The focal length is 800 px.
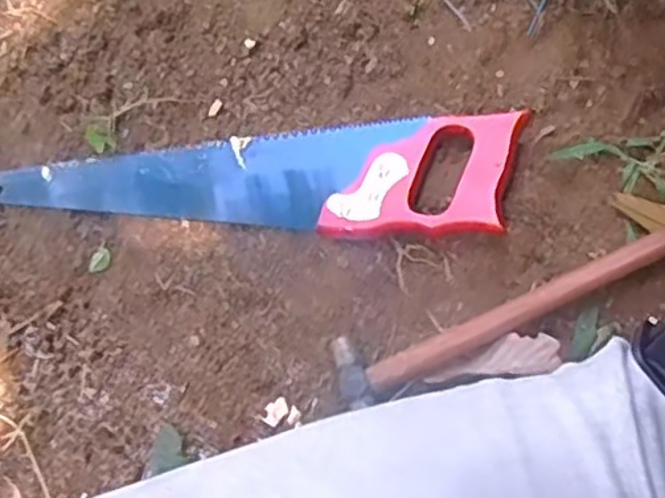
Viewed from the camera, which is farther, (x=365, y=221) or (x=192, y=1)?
(x=192, y=1)

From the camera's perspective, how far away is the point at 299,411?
0.554 metres

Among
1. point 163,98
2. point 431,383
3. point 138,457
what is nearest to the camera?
point 431,383

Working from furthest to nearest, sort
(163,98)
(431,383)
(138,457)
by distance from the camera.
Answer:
(163,98)
(138,457)
(431,383)

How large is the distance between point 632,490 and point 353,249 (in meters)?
0.273

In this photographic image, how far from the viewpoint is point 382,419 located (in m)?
0.424

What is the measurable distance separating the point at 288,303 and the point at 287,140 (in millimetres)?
130

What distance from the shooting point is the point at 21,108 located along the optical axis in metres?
0.757

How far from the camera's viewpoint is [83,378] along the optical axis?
2.119ft

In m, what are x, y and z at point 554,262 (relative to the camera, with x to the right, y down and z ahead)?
(0.156, 0.009, 0.554)

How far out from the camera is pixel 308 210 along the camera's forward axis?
595mm

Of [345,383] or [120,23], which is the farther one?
[120,23]

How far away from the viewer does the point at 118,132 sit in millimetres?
702

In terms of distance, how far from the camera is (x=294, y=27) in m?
0.650

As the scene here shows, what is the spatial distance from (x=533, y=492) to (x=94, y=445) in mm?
369

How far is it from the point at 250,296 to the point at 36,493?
0.747 feet

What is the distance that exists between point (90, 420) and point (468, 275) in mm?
311

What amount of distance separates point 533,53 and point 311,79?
0.174 m

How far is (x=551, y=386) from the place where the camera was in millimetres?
414

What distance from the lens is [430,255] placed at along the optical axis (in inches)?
22.22

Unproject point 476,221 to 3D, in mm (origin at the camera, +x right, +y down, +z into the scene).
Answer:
(97, -19, 532)

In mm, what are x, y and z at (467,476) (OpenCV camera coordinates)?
(66, 110, 385)

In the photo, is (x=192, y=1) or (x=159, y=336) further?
(x=192, y=1)
